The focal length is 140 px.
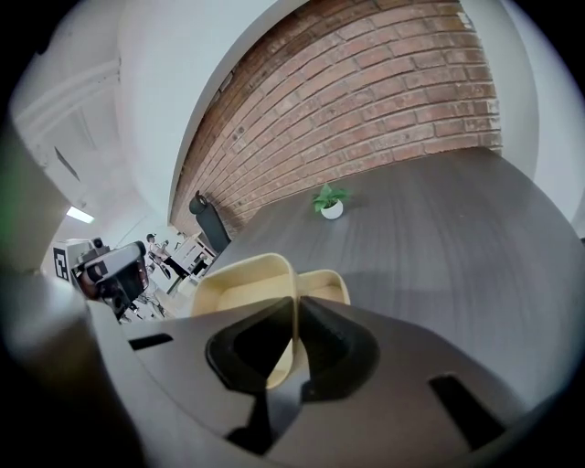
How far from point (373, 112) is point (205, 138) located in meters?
0.961

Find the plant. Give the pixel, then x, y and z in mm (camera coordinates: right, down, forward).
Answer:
(330, 203), at (89, -70, 362)

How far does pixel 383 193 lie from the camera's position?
0.352 m

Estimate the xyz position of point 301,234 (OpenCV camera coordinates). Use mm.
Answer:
(12, 15, 422)

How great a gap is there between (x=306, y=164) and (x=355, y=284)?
1.846 ft

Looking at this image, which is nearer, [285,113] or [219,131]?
[285,113]

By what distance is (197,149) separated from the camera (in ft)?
2.643

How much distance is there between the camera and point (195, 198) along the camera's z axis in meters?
1.039

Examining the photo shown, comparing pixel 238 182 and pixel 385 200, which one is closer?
pixel 385 200

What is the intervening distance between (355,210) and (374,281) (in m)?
0.215

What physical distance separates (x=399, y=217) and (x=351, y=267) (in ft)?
0.524

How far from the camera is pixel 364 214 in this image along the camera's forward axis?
0.334m

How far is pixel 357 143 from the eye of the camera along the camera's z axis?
0.456 m

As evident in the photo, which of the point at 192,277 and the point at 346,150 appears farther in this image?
the point at 192,277

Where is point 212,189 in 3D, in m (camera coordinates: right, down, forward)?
(-0.752, -0.353, 1.085)

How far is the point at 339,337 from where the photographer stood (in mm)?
62

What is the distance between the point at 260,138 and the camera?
0.597 meters

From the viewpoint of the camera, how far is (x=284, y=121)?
49.7cm
